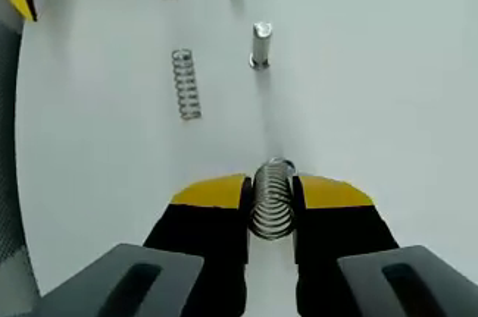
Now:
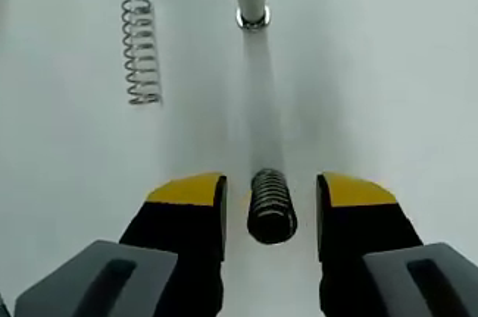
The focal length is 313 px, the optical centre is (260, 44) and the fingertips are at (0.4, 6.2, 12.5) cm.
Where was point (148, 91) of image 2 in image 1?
[193, 110]
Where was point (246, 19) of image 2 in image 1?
[256, 61]
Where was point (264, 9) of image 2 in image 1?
[267, 54]
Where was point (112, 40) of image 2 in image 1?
[164, 78]
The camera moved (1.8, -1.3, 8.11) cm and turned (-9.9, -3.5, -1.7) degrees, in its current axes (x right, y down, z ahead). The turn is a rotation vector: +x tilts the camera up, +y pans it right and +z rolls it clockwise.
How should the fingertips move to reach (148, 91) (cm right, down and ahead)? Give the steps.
Match in image 1: (193, 110)
Lens distortion: small
Without the rotation = (193, 110) rotated by (9.9, 3.5, 1.7) degrees = (213, 53)
Disparity in x = 213 − 148 = 65 px
Pixels from centre = 213 − 260 = -47 px
Depth = (focal length × move right − pixels from centre × move ahead) / disparity = (313 × 1.8 − (-47) × 8.11) / 65 = (563.4 − (-381.17)) / 65 = 944.57 / 65 = 14.5 cm
Right of the camera ≈ -5.5 cm
Down from the camera ≈ 2.3 cm
Offset = (right, down, depth) − fingertips = (-5.5, 2.3, 14.5) − (0.4, 6.2, 12.5) = (-5.9, -3.9, 2.0) cm
Between the fingers? no
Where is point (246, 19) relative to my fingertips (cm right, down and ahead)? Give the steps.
Match in image 1: (256, 61)
Lens distortion: small
Without the rotation = (256, 61) rotated by (9.9, 3.5, 1.7) degrees = (276, 7)
Disparity in x = 276 − 246 = 30 px
Pixels from centre = 276 − 260 = 16 px
Depth = (focal length × move right − pixels from centre × move ahead) / disparity = (313 × 1.8 − 16 × 8.11) / 30 = (563.4 − 129.76) / 30 = 433.64 / 30 = 14.5 cm
Right of the camera = (x − centre x) × depth / focal length = (246 − 260) × 14.5 / 313 = -0.6 cm
Down from the camera = (y − centre y) × depth / focal length = (19 − 44) × 14.5 / 313 = -1.2 cm
Offset = (right, down, depth) − fingertips = (-0.6, -1.2, 14.5) − (0.4, 6.2, 12.5) = (-1.0, -7.4, 2.0) cm
Between the fingers? no
